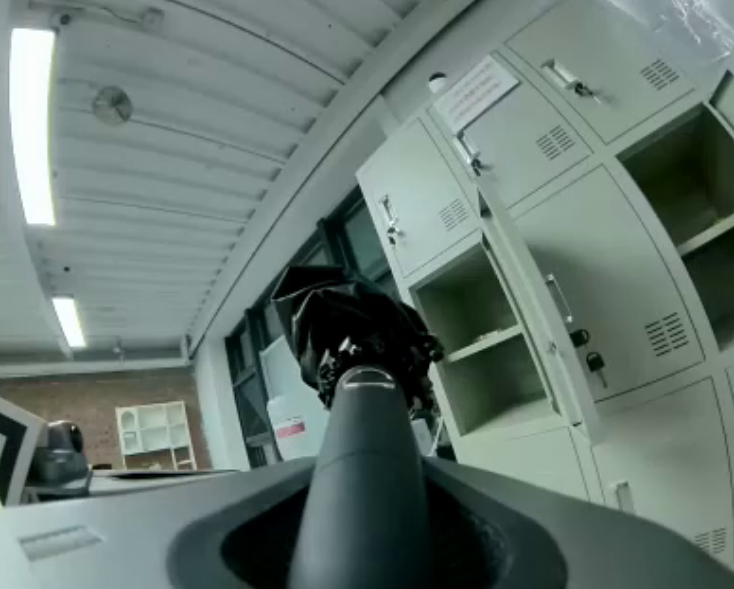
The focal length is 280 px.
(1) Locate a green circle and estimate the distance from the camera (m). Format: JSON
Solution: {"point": null, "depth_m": null}
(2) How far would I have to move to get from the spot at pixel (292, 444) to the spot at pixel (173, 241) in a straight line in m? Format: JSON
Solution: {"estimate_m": 2.00}
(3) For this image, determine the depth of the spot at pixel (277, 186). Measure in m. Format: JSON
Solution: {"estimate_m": 2.12}
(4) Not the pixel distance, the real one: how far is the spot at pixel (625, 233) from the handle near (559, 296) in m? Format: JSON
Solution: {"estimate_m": 0.17}
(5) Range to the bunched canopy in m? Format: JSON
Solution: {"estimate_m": 0.14}
